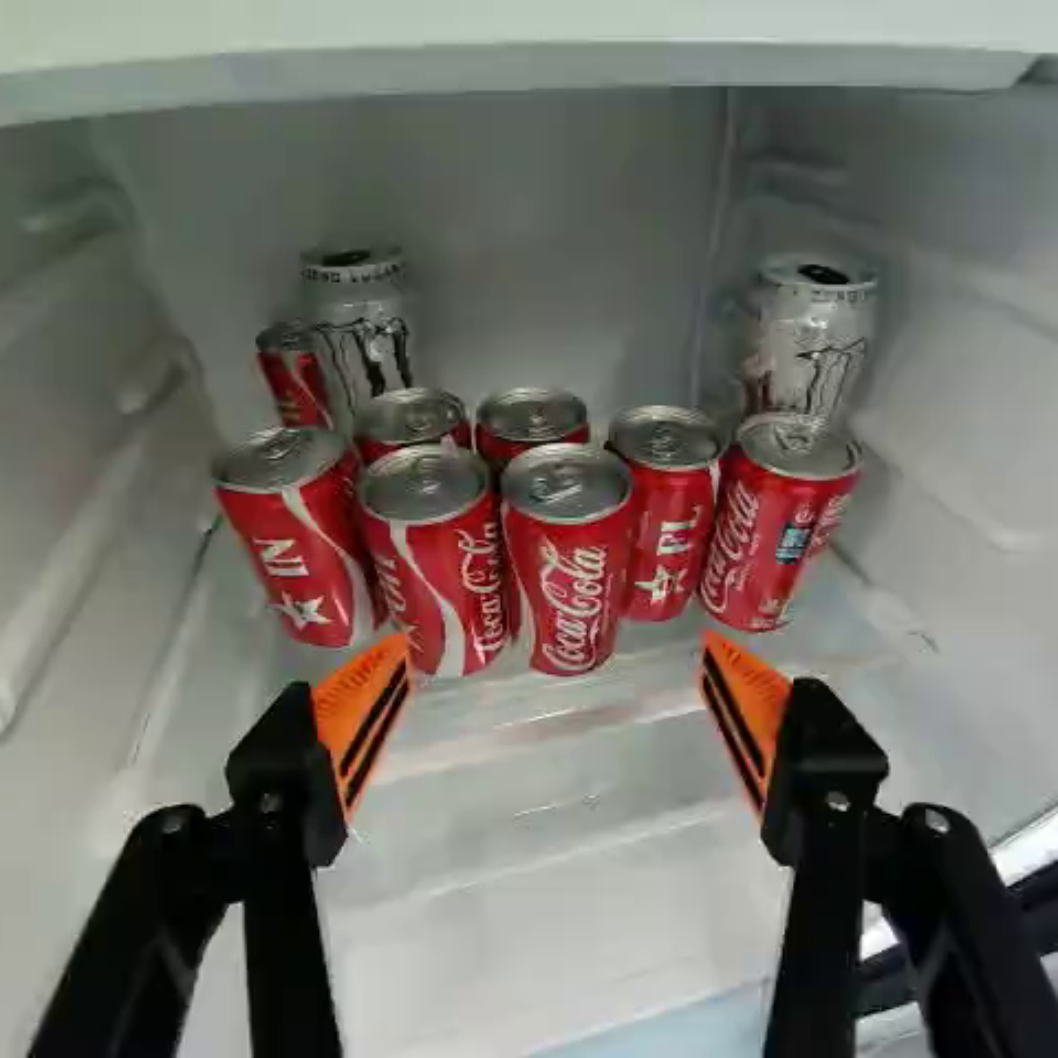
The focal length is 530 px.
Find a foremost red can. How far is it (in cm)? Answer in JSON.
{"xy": [281, 483], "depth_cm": 21.2}
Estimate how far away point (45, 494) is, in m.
0.208
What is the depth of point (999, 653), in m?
0.244
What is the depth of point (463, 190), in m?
0.328
